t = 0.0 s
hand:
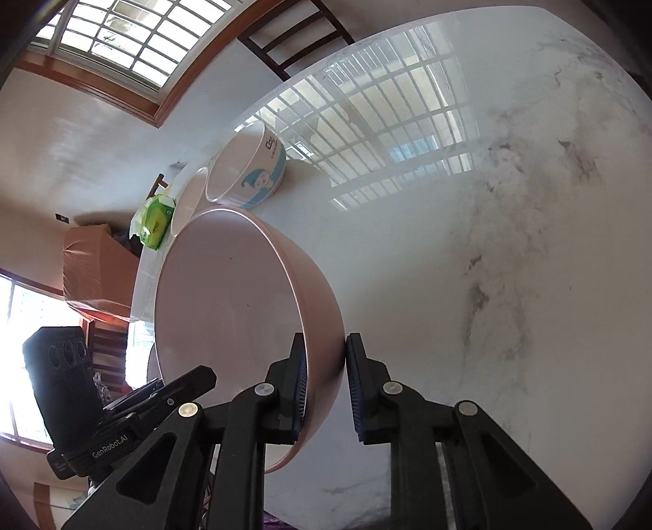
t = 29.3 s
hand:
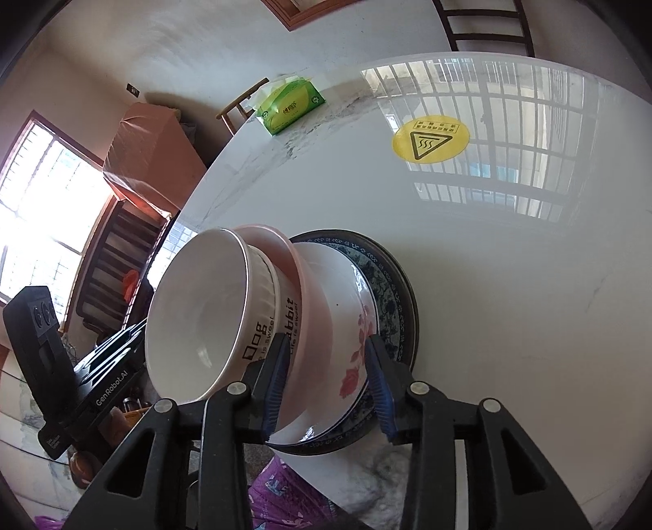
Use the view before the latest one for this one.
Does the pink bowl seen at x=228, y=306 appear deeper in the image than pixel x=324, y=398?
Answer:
Yes.
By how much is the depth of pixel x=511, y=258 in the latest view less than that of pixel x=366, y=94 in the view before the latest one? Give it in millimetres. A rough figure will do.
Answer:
91 millimeters.
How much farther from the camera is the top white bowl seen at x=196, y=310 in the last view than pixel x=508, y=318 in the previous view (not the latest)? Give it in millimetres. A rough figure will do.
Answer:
49 millimeters.
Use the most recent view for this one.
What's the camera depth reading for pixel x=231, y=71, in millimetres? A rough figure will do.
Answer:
Approximately 1148 millimeters.
